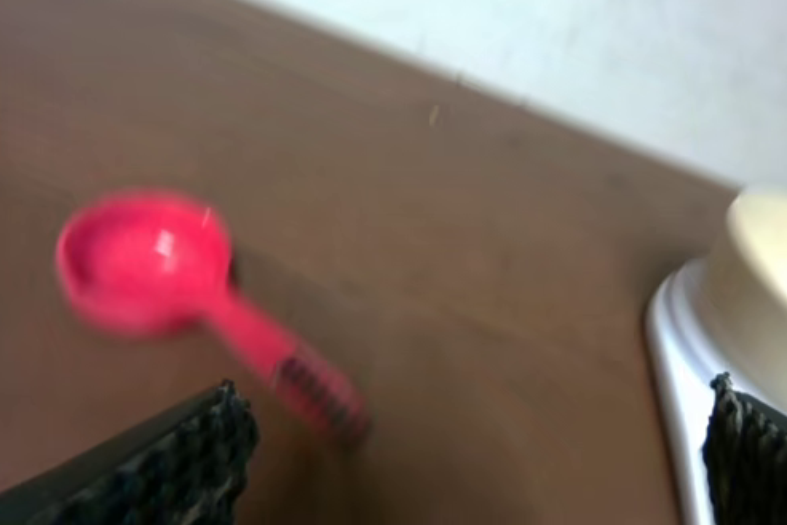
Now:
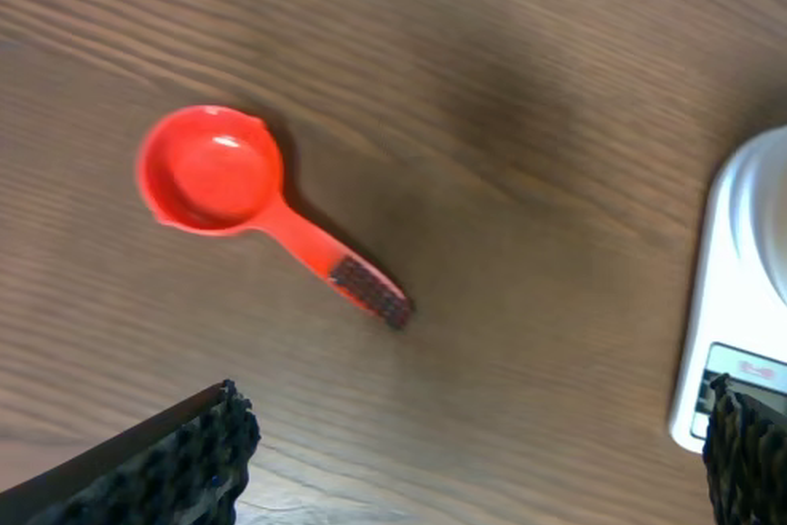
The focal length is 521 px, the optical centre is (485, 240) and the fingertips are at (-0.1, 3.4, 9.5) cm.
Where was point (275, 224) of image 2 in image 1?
[215, 308]
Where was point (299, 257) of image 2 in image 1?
[241, 345]
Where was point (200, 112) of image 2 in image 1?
[145, 201]
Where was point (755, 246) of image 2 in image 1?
[709, 349]
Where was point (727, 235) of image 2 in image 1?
[681, 347]
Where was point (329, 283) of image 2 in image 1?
[274, 383]
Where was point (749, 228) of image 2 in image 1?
[700, 334]
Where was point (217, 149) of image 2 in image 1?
[157, 240]
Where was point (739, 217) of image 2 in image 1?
[686, 327]
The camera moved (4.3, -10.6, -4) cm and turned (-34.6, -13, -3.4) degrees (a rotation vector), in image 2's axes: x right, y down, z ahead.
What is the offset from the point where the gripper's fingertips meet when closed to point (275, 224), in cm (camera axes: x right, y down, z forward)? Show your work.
In image 1: (215, 308)
Lens distortion: small
Corrected for the turn = (215, 308) rotated by (34.6, 13, 3.4) degrees = (338, -34)
Shift in y = -34 − 224 = -258 px
Pixels from centre = -34 − 240 = -274 px
Depth = (focal length × move down − pixels from centre × move ahead) ÷ shift = (521 × (-10.6) − (-274) × (-4)) ÷ (-258) = (-5522.6 − 1096) ÷ (-258) = -6618.6 ÷ (-258) = 25.7 cm
Right of the camera = (x − centre x) × depth ÷ focal length = (275 − 485) × 25.7 ÷ 521 = -10.4 cm
Down from the camera = (y − centre y) × depth ÷ focal length = (224 − 240) × 25.7 ÷ 521 = -0.8 cm
Offset = (right, down, depth) − fingertips = (-10.4, -0.8, 25.7) − (-0.1, 3.4, 9.5) = (-10.3, -4.2, 16.2) cm
Between the fingers? no
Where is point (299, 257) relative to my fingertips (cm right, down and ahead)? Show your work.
In image 1: (241, 345)
Lens distortion: small
Corrected for the turn = (241, 345) rotated by (34.6, 13, 3.4) degrees = (368, 8)
Shift in y = 8 − 257 = -249 px
Pixels from centre = 8 − 240 = -232 px
Depth = (focal length × move down − pixels from centre × move ahead) ÷ shift = (521 × (-10.6) − (-232) × (-4)) ÷ (-249) = (-5522.6 − 928) ÷ (-249) = -6450.6 ÷ (-249) = 25.9 cm
Right of the camera = (x − centre x) × depth ÷ focal length = (299 − 485) × 25.9 ÷ 521 = -9.2 cm
Down from the camera = (y − centre y) × depth ÷ focal length = (257 − 240) × 25.9 ÷ 521 = 0.8 cm
Offset = (right, down, depth) − fingertips = (-9.2, 0.8, 25.9) − (-0.1, 3.4, 9.5) = (-9.1, -2.6, 16.4) cm
Between the fingers? no
